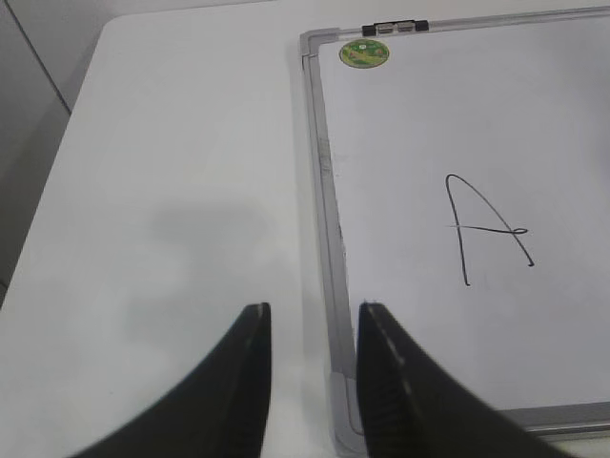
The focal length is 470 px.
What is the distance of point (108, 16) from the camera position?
0.604 metres

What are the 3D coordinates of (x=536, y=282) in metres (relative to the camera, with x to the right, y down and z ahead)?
(0.165, 0.050, 0.338)

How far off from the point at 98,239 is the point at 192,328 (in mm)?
119

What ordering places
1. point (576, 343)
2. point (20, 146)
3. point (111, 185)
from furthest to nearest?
point (20, 146) > point (111, 185) > point (576, 343)

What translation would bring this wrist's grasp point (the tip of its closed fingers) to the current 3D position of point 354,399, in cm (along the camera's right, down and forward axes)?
(2.7, 7.9, 17.0)

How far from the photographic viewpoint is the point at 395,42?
0.520 metres

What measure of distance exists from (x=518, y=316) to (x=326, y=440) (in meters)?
0.153

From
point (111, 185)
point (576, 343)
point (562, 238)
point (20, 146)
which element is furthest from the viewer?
point (20, 146)

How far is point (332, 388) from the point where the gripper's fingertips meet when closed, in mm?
191

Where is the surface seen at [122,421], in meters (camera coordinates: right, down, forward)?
(-0.116, 0.132, 0.300)

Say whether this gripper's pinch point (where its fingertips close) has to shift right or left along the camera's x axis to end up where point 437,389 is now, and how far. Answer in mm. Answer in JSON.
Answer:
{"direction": "right", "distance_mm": 19}

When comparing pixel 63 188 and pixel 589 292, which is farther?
pixel 63 188

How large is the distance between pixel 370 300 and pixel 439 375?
256mm

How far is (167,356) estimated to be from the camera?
12.74 inches

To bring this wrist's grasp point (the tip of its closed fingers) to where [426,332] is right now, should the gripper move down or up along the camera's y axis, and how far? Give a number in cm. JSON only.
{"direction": "down", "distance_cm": 4.6}

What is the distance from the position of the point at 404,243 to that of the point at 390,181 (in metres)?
0.064

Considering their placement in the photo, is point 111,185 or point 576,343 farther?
point 111,185

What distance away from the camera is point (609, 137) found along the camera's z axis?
1.367ft

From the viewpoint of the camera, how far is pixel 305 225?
0.382 metres

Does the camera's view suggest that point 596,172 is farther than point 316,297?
Yes

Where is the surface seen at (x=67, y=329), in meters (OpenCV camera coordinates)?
(-0.171, 0.083, 0.340)

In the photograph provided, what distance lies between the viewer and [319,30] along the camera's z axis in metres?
0.542

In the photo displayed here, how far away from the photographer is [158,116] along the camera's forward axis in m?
0.471

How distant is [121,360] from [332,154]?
239mm

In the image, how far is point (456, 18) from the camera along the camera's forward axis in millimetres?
540

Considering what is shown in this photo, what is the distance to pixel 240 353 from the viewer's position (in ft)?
0.295

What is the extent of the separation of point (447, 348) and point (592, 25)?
0.420 metres
